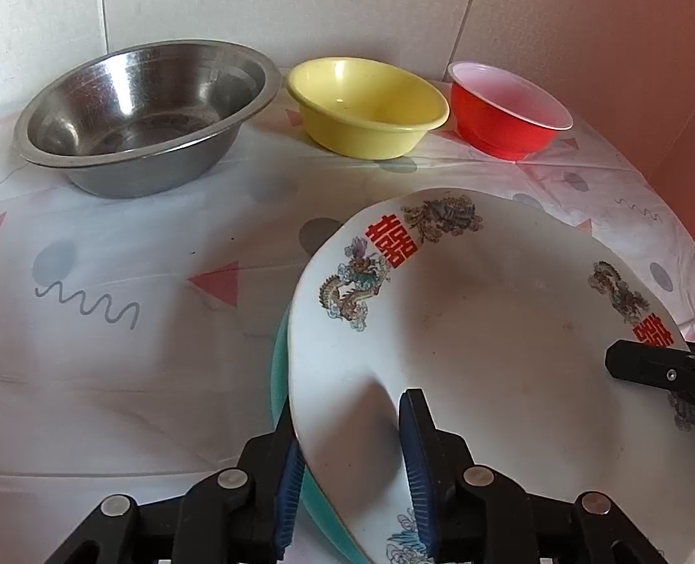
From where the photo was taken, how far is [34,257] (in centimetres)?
17.1

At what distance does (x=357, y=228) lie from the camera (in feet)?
0.514

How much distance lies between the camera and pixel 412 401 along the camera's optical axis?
4.38 inches

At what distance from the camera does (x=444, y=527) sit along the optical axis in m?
0.066

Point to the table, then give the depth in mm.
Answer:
[68, 365], 142 mm

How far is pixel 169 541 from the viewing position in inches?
2.42

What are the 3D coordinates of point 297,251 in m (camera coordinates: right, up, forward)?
(-0.026, 0.016, 0.203)

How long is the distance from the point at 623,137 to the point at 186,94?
2.584ft

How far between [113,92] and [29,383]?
0.722 ft

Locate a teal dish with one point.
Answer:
[337,524]

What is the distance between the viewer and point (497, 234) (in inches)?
7.33

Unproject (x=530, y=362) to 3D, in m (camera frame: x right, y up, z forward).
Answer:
(0.087, -0.037, 0.169)

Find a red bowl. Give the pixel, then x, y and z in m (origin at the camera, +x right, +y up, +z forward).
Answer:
[506, 115], at (0.117, 0.125, 0.256)

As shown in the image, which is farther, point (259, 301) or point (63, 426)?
point (259, 301)

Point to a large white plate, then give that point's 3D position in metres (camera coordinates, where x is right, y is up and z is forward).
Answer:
(497,358), at (0.068, -0.034, 0.167)

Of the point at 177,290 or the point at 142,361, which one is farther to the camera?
the point at 177,290

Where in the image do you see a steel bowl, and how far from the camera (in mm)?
(145, 115), 259 mm

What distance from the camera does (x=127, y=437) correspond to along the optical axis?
131mm

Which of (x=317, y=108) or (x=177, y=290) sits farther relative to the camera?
(x=317, y=108)

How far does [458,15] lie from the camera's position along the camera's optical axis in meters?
0.374

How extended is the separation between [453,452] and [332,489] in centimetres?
3.3

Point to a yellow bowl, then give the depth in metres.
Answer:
(366, 105), 0.301 metres

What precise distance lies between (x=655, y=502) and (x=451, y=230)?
164 millimetres
